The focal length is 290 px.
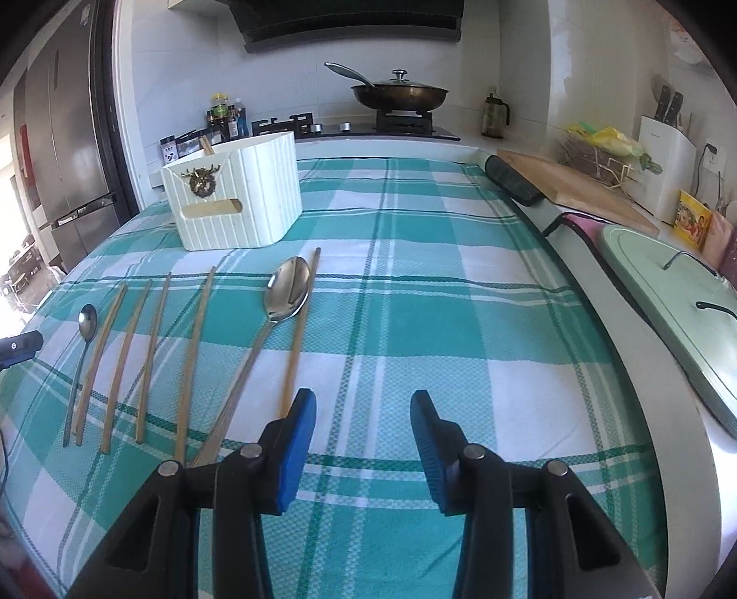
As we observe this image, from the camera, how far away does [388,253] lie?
0.305 m

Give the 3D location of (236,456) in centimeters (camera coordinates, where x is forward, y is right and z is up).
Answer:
(6.6, -3.7, -4.4)

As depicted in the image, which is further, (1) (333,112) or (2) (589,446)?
(1) (333,112)

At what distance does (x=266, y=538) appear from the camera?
0.100m

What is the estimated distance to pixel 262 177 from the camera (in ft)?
0.909

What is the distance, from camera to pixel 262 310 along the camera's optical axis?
23.8 cm

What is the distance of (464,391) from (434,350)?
1.55 inches

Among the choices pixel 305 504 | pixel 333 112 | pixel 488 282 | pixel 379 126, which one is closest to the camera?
pixel 305 504

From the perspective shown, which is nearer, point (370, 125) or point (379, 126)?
point (379, 126)

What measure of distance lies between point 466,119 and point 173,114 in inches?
46.32

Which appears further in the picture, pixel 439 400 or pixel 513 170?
pixel 513 170

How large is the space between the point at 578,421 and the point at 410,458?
0.391 ft

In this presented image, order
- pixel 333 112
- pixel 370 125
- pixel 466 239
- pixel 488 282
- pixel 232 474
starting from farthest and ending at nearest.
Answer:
pixel 333 112 → pixel 370 125 → pixel 466 239 → pixel 488 282 → pixel 232 474

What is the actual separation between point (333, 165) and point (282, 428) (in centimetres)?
64.9

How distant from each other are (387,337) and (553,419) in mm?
134

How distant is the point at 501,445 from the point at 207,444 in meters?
0.179

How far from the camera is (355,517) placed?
0.113m

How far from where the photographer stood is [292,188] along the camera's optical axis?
35.3 centimetres

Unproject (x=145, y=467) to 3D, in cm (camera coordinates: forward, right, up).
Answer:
(11.8, -14.4, -10.5)

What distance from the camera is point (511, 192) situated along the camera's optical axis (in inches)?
15.44

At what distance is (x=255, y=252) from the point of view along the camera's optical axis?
319 millimetres

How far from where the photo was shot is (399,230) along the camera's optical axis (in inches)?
13.71

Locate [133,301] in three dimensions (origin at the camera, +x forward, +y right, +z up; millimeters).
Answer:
(255, -275, 4)
